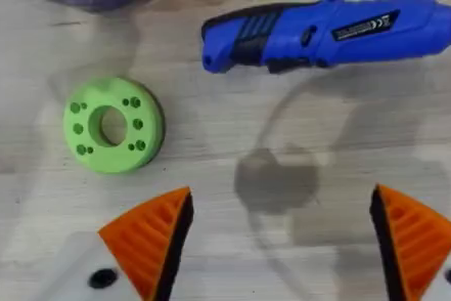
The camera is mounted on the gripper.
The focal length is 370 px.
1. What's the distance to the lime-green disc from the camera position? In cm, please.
33.4cm
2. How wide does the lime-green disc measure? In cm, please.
9.1cm
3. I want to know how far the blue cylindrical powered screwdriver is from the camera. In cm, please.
29.5cm
